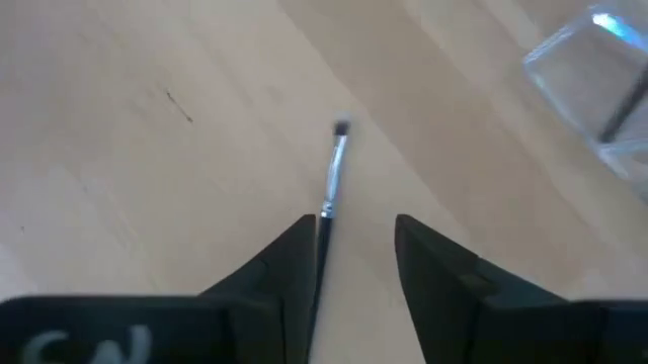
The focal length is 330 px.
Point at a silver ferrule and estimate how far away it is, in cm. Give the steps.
Location: (340, 138)
Edges: (327, 217), (340, 135)
Size in pixels = sqrt((340 - 327)^2 + (217 - 135)^2) = 83 px
Physical size: about 3.9 cm
Depth = focal length * physical size / size in pixels = 330 * 3.9 / 83 = 15.5 cm
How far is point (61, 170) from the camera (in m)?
0.164
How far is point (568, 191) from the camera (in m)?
0.153
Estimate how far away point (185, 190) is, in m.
0.161
